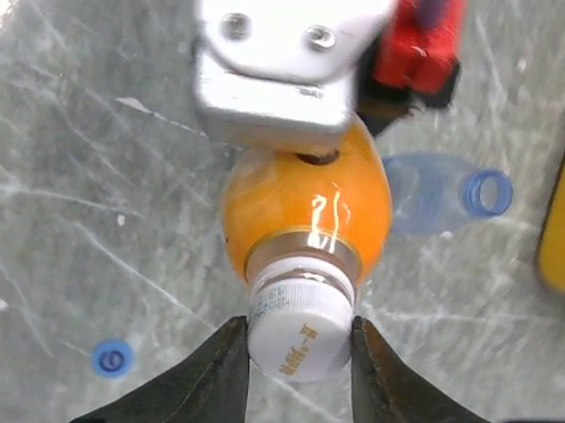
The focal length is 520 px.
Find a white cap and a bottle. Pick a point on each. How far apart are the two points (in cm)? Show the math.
White cap: at (300, 314), depth ≈ 13.7 cm
Bottle: at (305, 219), depth ≈ 15.5 cm
Offset across the image ≈ 2.7 cm
Depth offset = 15.5 - 13.7 = 1.8 cm
Total distance = sqrt(offset across the image^2 + depth offset^2) = sqrt(2.7^2 + 1.8^2) = 3.2 cm
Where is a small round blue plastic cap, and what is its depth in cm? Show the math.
Location: (114, 354)
Edge pixels: (92, 359), (133, 359)
Size in pixels = 133 - 92 = 41 px
Real size ≈ 3.1 cm
Distance = focal length * real size / size in pixels = 520 * 3.1 / 41 = 39.3 cm
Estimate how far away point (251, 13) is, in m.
0.125
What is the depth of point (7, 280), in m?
0.382
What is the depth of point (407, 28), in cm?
11.1
